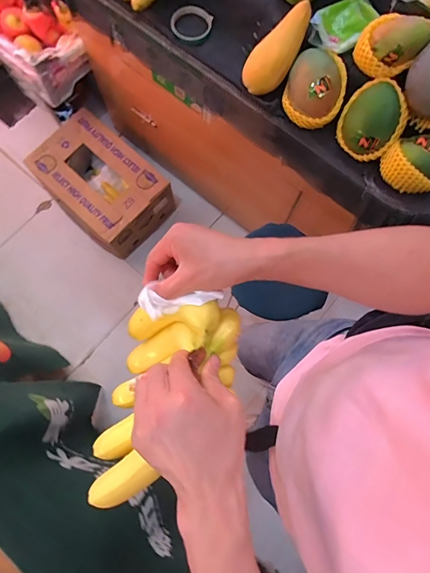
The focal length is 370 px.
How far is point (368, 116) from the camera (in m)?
0.65
